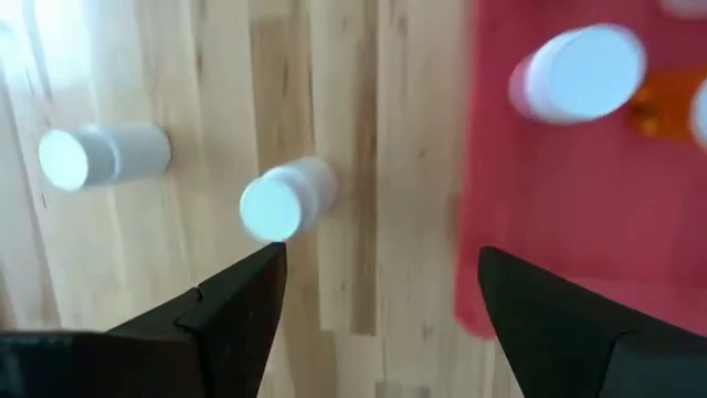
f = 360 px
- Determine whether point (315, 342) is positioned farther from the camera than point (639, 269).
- Yes
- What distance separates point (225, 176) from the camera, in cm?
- 27.0 cm
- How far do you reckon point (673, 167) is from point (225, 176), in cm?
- 29.0 cm
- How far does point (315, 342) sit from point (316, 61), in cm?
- 21.2 cm
